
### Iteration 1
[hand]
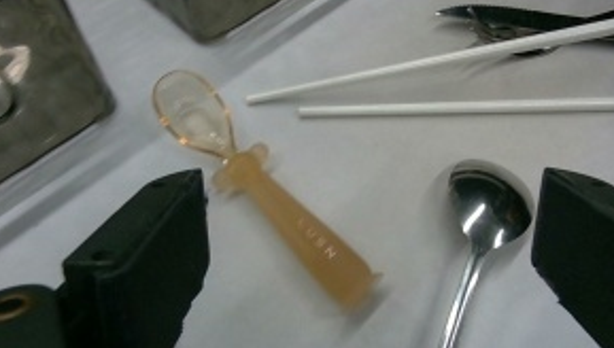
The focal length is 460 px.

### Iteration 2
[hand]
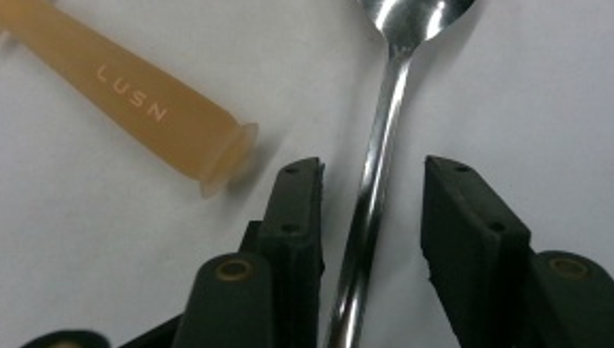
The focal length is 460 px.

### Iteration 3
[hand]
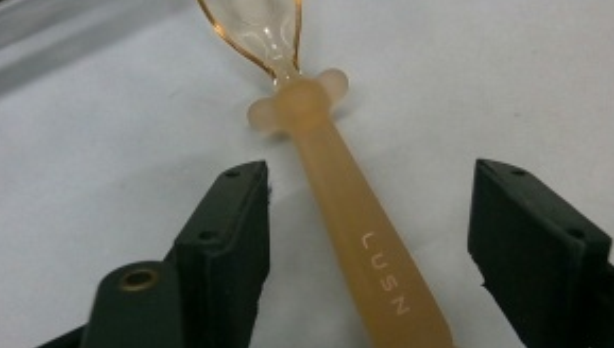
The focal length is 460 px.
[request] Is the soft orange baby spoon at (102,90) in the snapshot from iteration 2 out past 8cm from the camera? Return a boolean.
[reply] true
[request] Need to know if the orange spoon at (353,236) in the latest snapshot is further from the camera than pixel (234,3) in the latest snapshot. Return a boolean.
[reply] false
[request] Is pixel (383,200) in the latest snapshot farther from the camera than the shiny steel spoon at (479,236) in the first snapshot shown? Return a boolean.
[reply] false
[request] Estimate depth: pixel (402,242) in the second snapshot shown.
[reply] 11.5cm
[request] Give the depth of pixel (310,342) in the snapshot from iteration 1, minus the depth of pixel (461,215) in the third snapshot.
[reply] 4.7cm
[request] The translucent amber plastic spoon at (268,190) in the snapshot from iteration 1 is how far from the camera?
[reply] 18.9cm
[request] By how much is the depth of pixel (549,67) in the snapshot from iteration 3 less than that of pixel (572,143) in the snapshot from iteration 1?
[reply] 8.4cm
